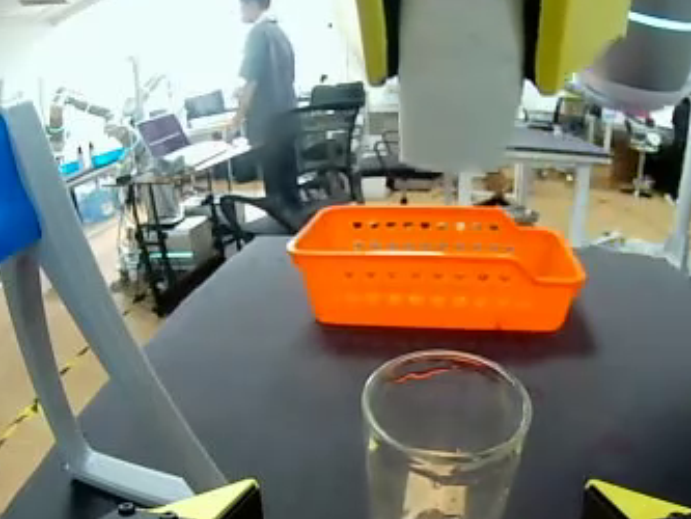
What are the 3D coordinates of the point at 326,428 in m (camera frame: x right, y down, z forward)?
(-0.017, 0.131, 0.327)

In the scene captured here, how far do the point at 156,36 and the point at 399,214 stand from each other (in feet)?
19.856

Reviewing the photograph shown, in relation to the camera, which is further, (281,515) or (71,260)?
(281,515)

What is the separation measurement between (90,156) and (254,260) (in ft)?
9.691

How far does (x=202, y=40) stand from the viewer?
522.6 centimetres

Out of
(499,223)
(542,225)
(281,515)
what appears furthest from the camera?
(542,225)

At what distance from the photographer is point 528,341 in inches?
15.84

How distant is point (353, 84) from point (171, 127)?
1041 millimetres

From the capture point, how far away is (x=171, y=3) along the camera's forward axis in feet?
15.158

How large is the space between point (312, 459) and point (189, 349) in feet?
0.701

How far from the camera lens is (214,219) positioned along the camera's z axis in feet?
8.490

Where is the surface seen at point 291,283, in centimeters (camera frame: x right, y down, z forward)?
(-7.0, 3.0, 56.7)

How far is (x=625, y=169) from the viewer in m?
4.034

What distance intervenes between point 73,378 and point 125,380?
1.968 metres

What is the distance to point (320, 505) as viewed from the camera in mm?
259

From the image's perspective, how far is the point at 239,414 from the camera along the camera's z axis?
13.81 inches

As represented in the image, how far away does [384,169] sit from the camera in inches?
96.60

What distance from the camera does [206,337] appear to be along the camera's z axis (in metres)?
0.467

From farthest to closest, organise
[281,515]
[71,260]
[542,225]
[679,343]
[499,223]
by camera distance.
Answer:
[542,225] > [499,223] > [679,343] > [281,515] > [71,260]

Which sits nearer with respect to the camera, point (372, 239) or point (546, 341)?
point (546, 341)

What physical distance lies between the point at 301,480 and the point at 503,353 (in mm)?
223

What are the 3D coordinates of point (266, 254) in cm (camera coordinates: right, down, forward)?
(-12.2, -1.0, 67.4)

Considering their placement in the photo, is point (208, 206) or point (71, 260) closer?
point (71, 260)
